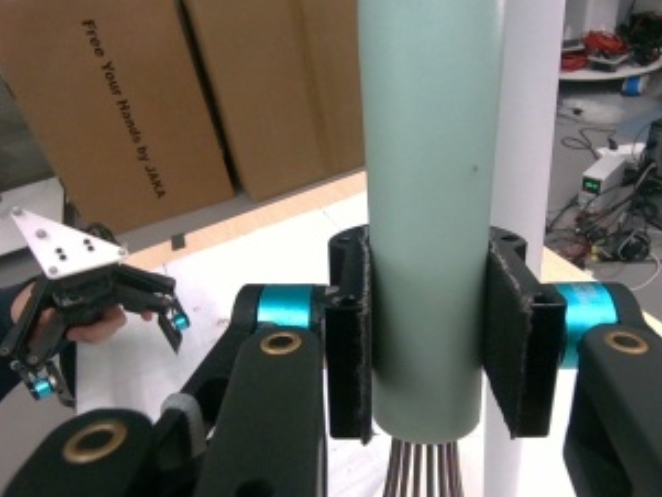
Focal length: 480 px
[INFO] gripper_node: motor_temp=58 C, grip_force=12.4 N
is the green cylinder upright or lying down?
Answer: Upright
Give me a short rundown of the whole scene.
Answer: A black gripper with blue accents is around a pale green cylinder that has thin metal wires or rods coming out of its lower end. To the left, a hand is by another black gripper with a white triangular plate, in front of large cardboard boxes. On the right there's a cluttered floor with cables and some electronics.
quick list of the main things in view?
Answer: Green cylinder, black gripper jaws, second gripper, cardboard boxes, table, cables
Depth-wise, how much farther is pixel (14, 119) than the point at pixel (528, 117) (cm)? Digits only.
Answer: 221.9
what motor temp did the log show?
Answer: The log shows a motor temp of 58 C.
